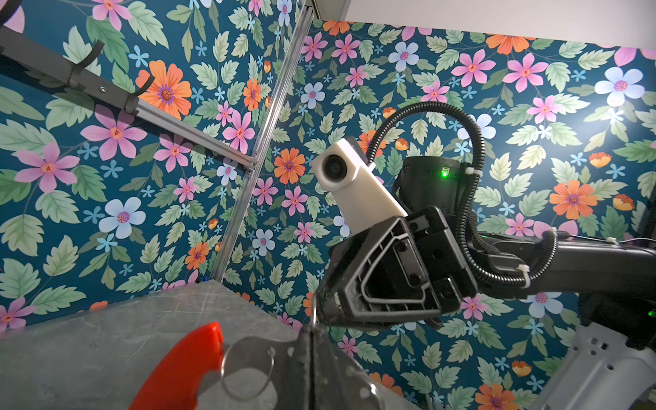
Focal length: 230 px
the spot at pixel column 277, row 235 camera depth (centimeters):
79
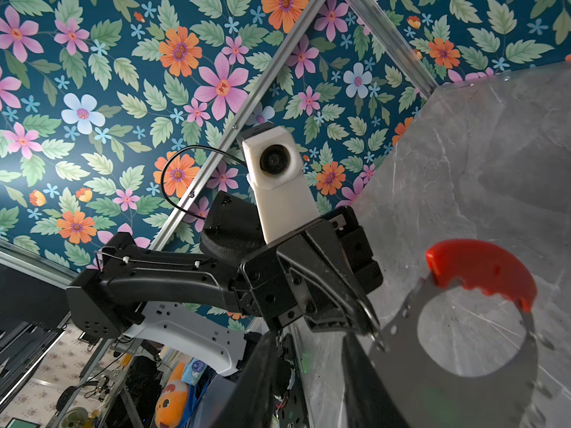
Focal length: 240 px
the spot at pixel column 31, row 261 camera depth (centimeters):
70
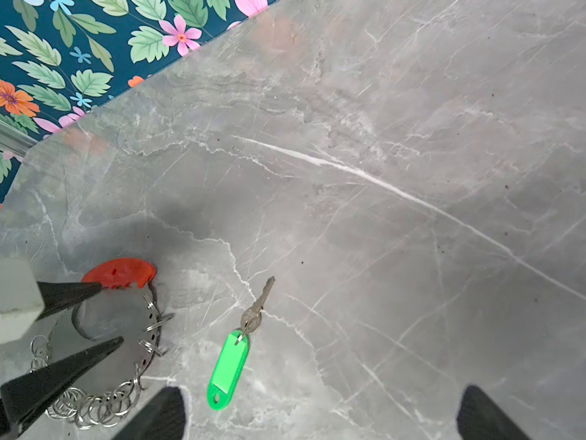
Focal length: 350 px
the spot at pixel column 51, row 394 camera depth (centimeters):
23
